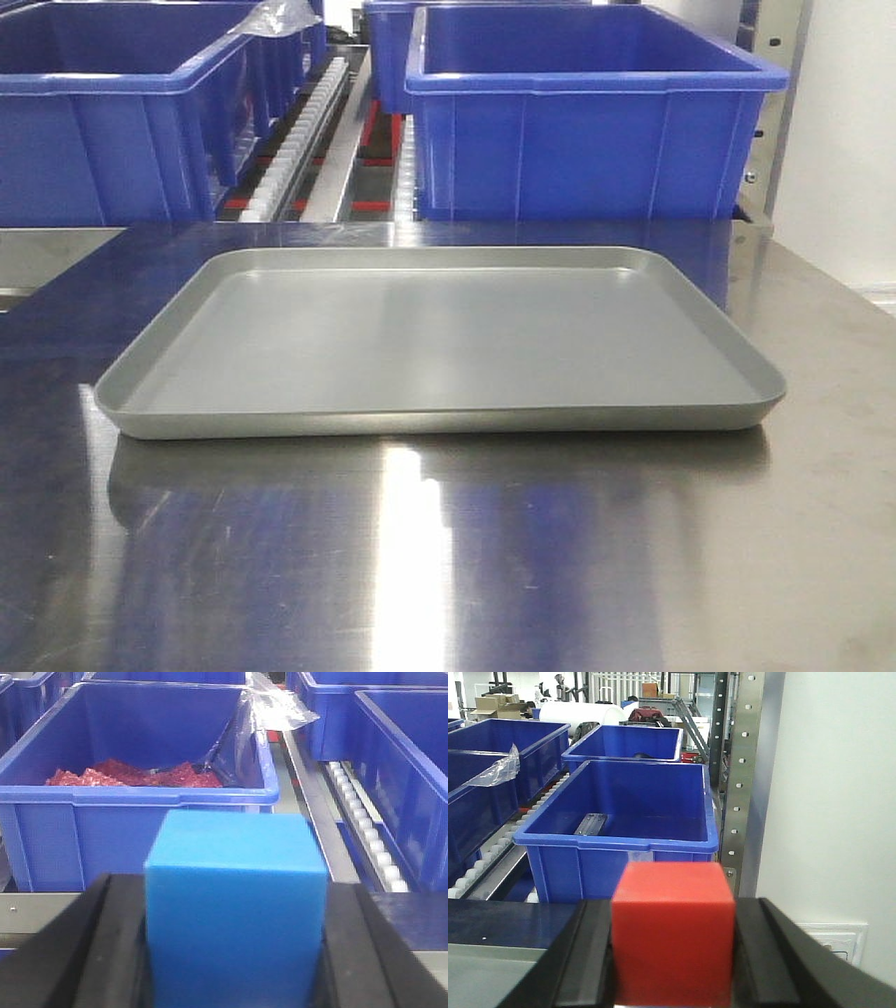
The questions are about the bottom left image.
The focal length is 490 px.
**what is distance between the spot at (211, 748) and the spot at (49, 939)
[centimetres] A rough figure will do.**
92

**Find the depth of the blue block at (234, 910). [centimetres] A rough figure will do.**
9

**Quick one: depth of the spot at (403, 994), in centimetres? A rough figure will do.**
8

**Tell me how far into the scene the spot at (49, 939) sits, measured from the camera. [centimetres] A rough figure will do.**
9

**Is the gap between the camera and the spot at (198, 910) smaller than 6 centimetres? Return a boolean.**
False

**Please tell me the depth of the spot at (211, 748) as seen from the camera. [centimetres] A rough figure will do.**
99

